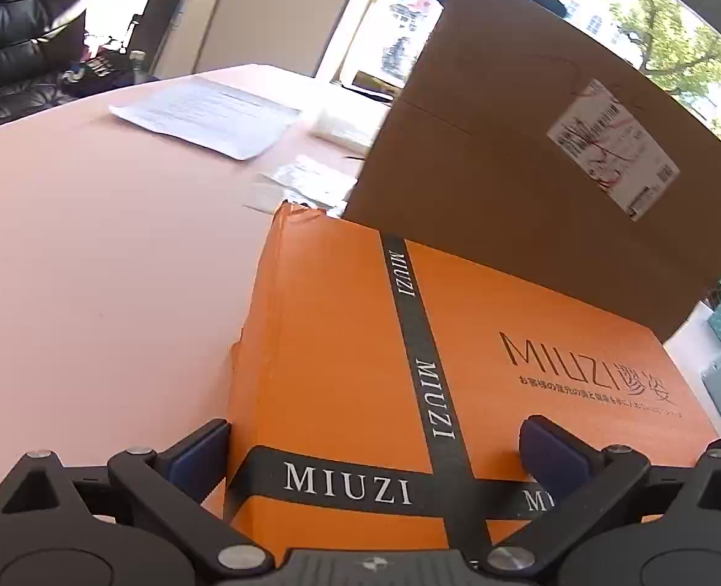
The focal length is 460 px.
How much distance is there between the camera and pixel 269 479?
106 millimetres

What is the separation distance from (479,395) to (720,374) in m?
0.678

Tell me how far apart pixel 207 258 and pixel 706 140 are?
48.5 cm

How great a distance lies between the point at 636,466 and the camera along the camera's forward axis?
0.268ft

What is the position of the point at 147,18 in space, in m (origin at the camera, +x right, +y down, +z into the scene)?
(-1.075, -1.384, 1.827)

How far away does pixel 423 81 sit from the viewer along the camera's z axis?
0.387 m

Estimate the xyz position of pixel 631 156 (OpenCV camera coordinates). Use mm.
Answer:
(262, -136, 378)

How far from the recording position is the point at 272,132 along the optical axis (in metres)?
0.621

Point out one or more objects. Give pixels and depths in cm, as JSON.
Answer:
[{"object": "orange MIUZI shoebox", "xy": [349, 356], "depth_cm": 15.1}, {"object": "big brown cardboard carton", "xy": [528, 172], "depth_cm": 41.0}, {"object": "pink table", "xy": [37, 281], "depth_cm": 24.8}]

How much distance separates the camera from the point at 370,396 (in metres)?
0.140

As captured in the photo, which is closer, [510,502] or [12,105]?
[510,502]

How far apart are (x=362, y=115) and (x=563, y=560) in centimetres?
90.2

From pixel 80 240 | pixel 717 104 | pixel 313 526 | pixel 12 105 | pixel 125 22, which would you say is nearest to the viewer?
pixel 313 526

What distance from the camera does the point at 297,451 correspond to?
0.378 feet

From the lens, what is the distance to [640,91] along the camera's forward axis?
13.65 inches

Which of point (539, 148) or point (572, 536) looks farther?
point (539, 148)

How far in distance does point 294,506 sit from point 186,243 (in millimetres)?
289

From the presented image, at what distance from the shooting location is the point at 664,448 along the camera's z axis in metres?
0.174
